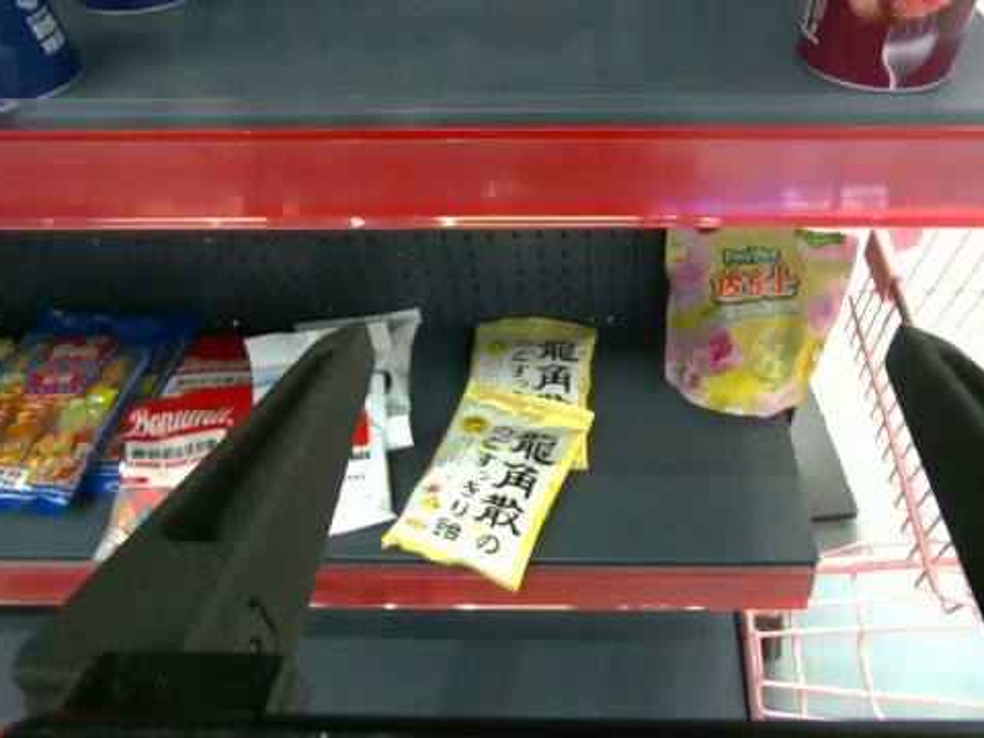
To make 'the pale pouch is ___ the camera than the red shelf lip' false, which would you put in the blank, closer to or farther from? closer to
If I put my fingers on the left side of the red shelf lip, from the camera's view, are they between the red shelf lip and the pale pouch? yes
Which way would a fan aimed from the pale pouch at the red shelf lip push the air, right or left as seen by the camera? right
